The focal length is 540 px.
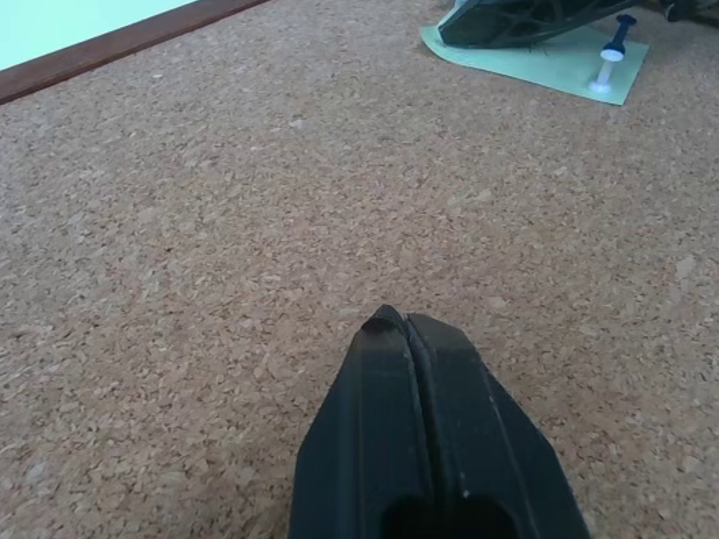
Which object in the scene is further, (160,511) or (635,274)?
(635,274)

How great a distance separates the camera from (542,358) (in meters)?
0.104

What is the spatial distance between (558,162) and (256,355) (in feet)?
0.325

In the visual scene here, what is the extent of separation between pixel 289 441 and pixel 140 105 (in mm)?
126

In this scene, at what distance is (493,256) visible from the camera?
0.405 ft

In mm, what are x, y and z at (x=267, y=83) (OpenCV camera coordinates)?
(-30, -62, 179)

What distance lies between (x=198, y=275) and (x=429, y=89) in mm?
101

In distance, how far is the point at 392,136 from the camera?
0.157 m

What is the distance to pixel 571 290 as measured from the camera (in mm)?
117

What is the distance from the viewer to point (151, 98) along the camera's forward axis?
17.3 cm

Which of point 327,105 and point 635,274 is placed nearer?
point 635,274

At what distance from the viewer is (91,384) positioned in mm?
100

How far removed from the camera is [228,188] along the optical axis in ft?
0.461

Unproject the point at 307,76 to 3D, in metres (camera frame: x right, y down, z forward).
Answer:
(-0.018, -0.065, 0.181)

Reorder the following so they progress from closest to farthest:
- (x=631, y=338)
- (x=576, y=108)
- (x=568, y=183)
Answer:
(x=631, y=338) → (x=568, y=183) → (x=576, y=108)

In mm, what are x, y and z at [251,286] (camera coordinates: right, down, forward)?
(-24, 4, 117)

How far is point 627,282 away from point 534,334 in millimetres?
28

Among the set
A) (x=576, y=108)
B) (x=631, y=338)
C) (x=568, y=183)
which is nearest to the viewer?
(x=631, y=338)

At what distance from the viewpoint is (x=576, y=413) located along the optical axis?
3.80 inches

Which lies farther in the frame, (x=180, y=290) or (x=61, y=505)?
(x=180, y=290)

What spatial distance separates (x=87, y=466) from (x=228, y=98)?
12.1cm

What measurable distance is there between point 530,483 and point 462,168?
101 mm

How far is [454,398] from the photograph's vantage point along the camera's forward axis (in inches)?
2.77
